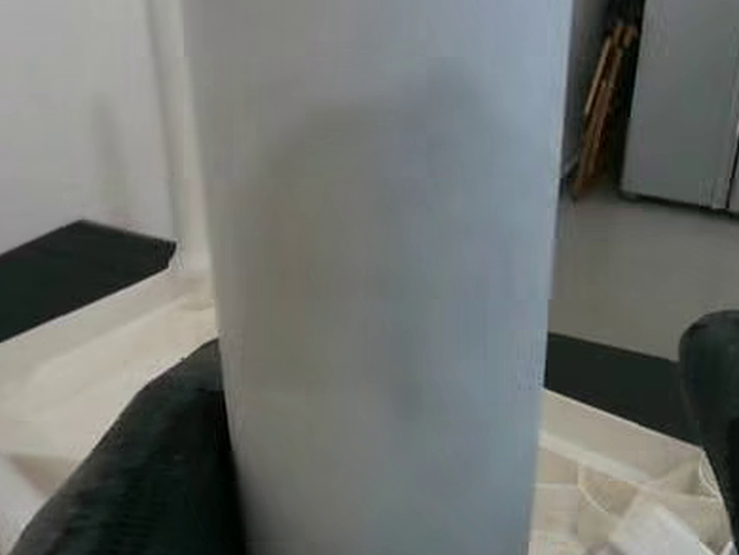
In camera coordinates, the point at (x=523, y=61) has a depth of 5.9 cm.
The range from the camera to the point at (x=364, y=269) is 6.2 cm.
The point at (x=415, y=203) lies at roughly 6.1 cm from the camera.
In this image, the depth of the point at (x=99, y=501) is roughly 6.8 cm.
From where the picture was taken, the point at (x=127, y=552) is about 6.5 cm away.
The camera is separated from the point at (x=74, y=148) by 75.6 cm.
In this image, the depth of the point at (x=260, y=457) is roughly 7.1 cm.
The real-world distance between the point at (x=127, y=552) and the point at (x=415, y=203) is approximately 3.7 cm.
